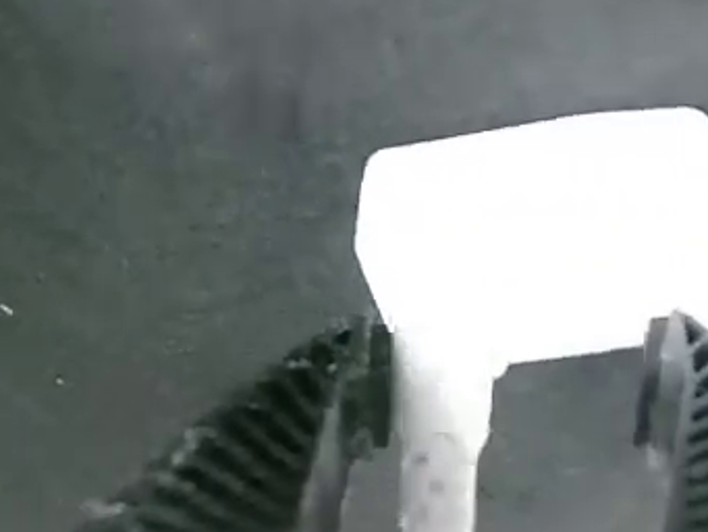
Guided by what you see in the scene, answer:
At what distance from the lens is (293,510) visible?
0.10m

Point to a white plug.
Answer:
[540,235]

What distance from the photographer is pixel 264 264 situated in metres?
0.16

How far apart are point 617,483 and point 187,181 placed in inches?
3.77

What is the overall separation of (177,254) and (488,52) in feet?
0.21

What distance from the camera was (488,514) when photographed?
0.19 metres

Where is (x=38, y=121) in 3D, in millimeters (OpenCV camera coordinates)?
(-48, -22, 150)

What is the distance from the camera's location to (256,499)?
9.9cm

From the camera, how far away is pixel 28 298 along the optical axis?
0.570ft

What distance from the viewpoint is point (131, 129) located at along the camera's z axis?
0.15 meters

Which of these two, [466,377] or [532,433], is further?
[532,433]

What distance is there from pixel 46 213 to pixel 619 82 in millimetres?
94

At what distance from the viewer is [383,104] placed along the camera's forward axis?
136mm

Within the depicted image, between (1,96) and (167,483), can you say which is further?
(1,96)

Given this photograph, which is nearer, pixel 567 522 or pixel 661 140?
pixel 661 140

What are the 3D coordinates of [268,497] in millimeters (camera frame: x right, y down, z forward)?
(-8, 23, 99)

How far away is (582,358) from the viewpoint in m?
0.16
